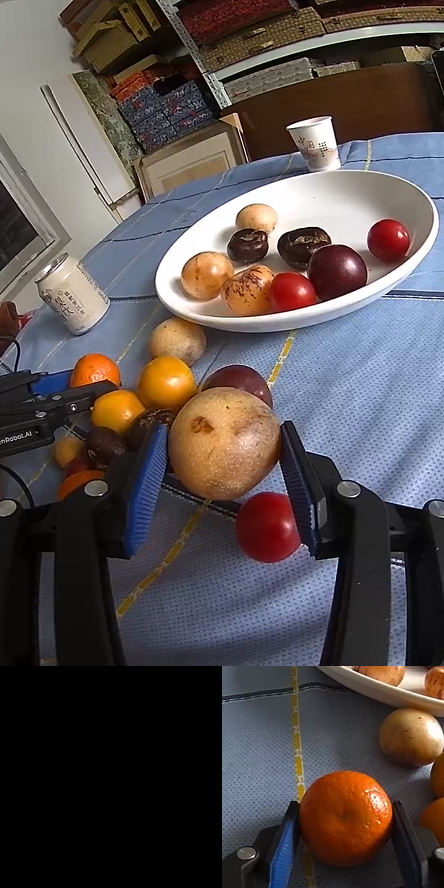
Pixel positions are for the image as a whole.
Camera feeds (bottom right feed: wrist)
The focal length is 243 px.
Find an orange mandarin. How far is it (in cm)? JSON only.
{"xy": [346, 818], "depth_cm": 9.8}
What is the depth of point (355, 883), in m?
0.113
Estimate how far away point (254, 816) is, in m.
0.130
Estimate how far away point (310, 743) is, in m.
0.168
